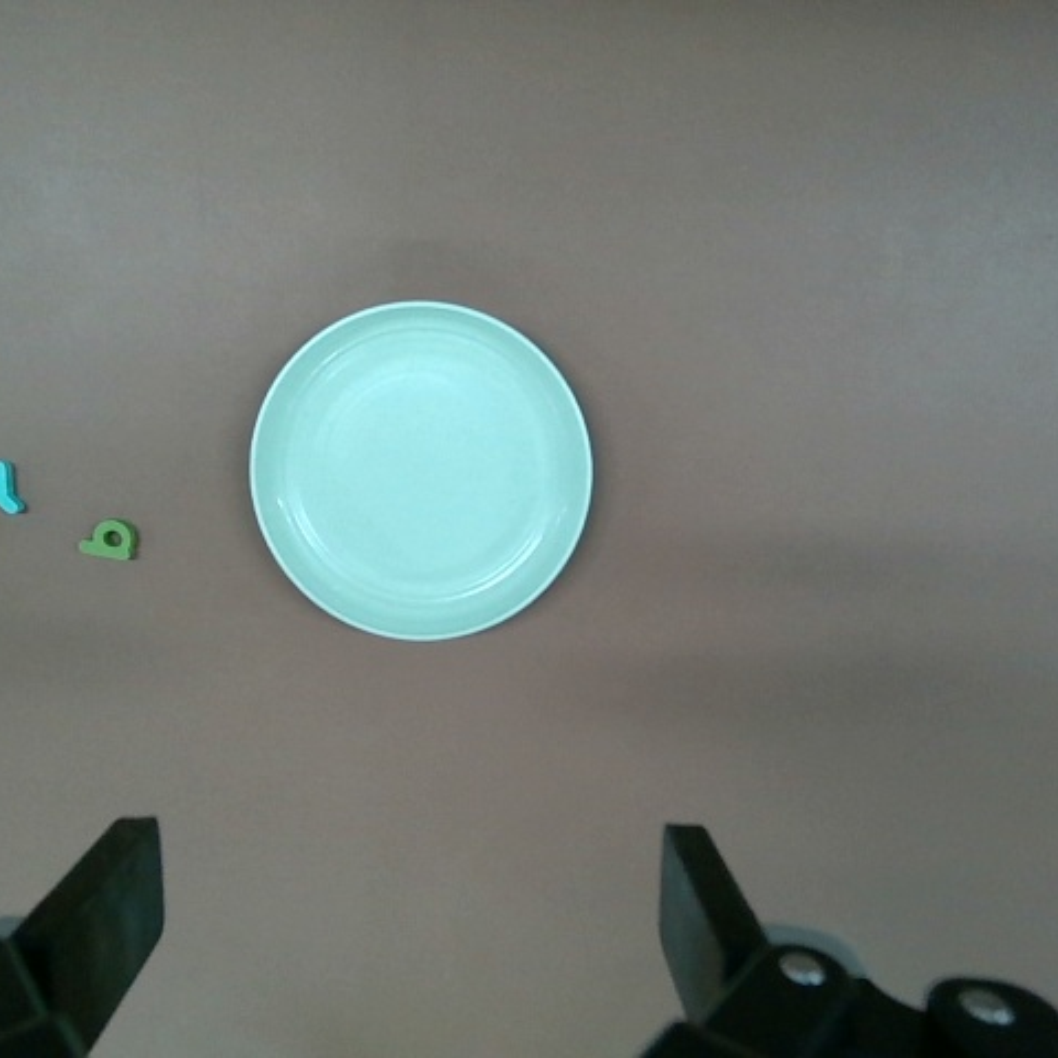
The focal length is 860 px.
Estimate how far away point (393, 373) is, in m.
0.504
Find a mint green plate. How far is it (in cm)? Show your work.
Pixel: (422, 452)
Opposite edges: (252, 470), (591, 470)
Apparent span = 591 − 252 = 339 px
True span ≈ 19.8 cm
Depth = focal length × true span ÷ apparent span = 860 × 19.8 ÷ 339 = 50.2 cm
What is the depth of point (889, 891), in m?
0.572
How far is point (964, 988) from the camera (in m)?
0.098
